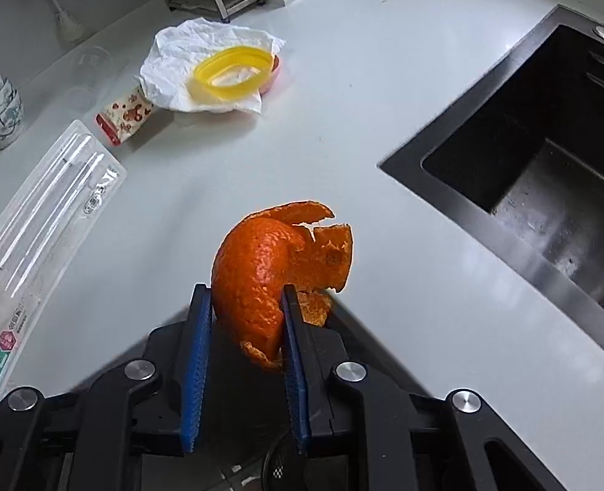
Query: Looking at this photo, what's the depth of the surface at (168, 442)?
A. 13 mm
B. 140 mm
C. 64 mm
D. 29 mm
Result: C.
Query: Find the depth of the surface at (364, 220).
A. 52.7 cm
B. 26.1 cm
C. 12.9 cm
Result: B.
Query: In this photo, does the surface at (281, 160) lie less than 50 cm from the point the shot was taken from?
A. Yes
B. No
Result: A.
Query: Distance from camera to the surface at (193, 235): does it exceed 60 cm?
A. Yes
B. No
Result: B.
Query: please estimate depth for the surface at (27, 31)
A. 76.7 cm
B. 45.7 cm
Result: B.
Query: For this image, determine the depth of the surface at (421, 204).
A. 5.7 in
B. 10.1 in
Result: B.
